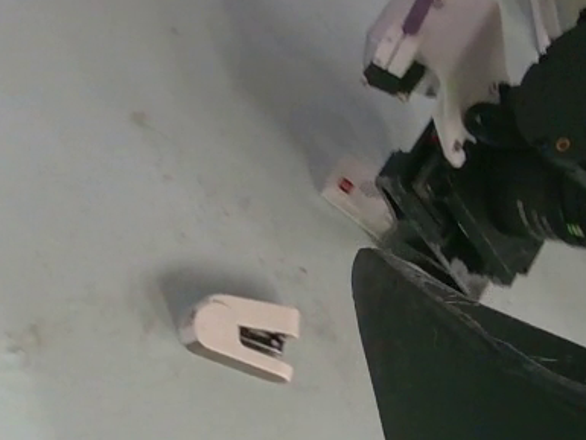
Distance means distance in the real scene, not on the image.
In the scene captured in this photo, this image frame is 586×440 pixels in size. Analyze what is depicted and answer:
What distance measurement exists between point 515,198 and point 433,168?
38 mm

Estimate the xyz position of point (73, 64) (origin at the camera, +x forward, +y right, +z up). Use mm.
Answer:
(380, -134, 95)

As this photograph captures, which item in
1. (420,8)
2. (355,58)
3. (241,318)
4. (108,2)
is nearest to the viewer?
(420,8)

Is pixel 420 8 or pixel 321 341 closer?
pixel 420 8

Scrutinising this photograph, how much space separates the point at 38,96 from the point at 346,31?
230 millimetres

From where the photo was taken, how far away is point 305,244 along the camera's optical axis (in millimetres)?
422

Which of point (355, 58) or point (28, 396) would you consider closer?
point (28, 396)

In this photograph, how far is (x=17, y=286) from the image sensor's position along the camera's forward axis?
33.4 cm

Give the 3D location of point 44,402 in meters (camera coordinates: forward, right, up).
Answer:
(0.327, -0.128, -0.095)

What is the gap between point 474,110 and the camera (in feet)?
1.003

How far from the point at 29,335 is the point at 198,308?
3.61 inches

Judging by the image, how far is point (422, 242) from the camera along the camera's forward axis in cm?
37.6

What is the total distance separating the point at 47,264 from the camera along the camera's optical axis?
345 mm

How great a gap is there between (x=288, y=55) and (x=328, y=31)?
41 mm

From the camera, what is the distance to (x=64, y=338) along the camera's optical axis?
340 millimetres

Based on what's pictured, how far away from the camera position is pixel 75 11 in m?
0.389

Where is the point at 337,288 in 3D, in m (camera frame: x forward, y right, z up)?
(0.424, 0.025, -0.042)

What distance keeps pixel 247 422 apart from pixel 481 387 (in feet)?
0.982

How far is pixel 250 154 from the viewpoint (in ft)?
1.380

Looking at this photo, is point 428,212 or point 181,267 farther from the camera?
point 181,267

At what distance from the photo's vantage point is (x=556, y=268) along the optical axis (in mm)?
511

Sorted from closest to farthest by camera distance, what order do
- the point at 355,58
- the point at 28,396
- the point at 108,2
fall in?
1. the point at 28,396
2. the point at 108,2
3. the point at 355,58

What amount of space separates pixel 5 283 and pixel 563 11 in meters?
0.478
